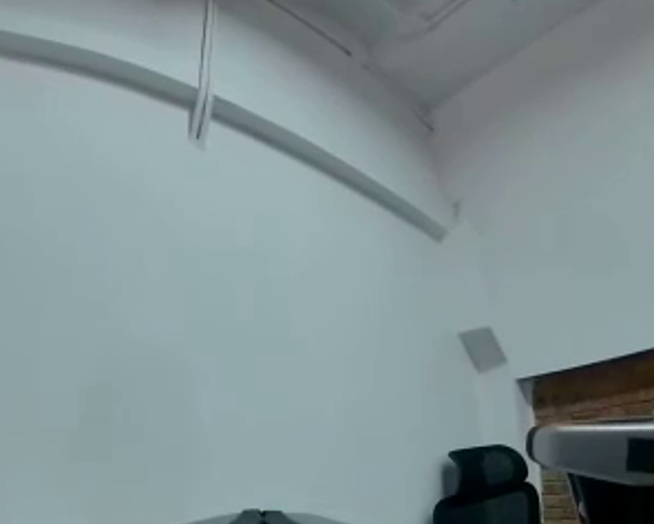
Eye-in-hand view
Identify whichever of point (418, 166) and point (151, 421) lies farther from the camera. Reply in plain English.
That's point (418, 166).
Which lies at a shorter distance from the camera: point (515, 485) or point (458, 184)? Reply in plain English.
Point (515, 485) is closest.
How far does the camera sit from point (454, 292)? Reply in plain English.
Its depth is about 1.57 meters.
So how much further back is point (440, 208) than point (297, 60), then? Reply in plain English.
About 0.34 meters further away.
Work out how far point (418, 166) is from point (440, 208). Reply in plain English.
They're about 0.25 meters apart.
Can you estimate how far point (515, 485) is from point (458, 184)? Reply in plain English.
I'd say 1.53 meters.
